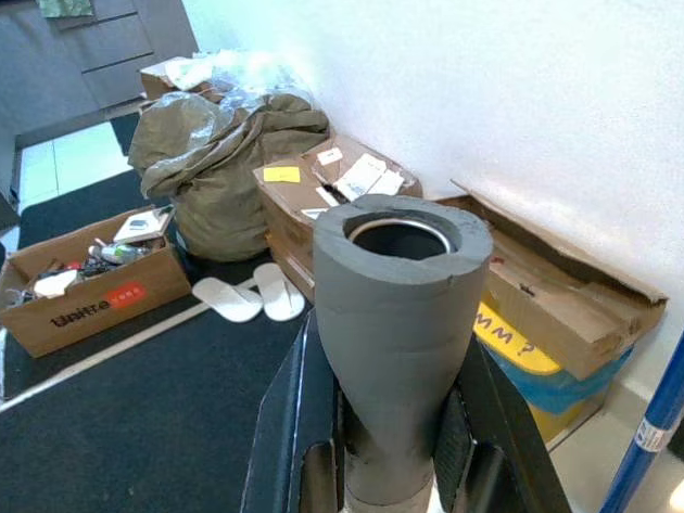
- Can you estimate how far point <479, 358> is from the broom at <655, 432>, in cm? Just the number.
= 50.9
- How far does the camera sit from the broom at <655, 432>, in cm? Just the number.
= 45.7
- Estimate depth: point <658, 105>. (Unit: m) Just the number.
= 0.537
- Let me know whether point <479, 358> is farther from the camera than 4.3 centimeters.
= yep
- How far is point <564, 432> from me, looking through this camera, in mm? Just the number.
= 820
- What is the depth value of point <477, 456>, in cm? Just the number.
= 6.6
